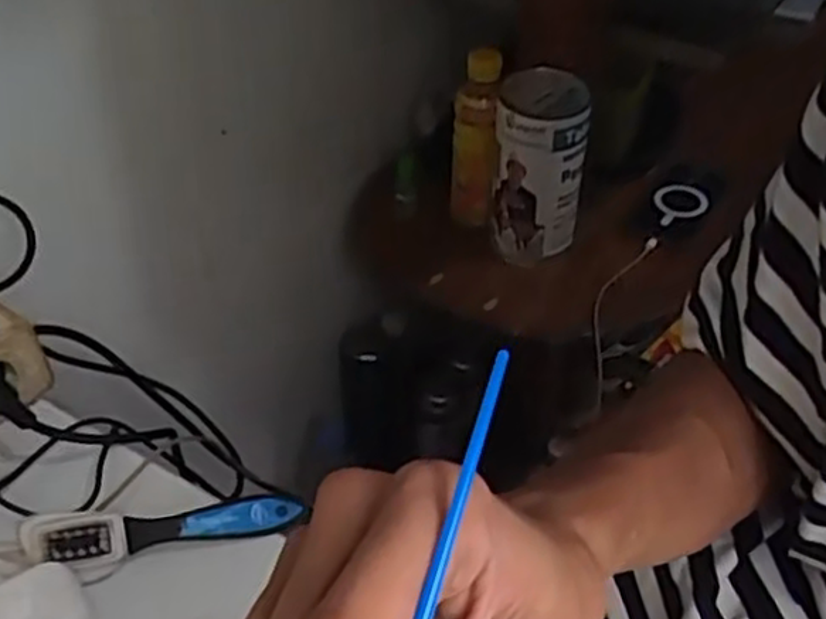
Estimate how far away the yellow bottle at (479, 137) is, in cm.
92.8
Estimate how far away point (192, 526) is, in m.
0.49
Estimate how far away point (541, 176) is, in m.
0.87
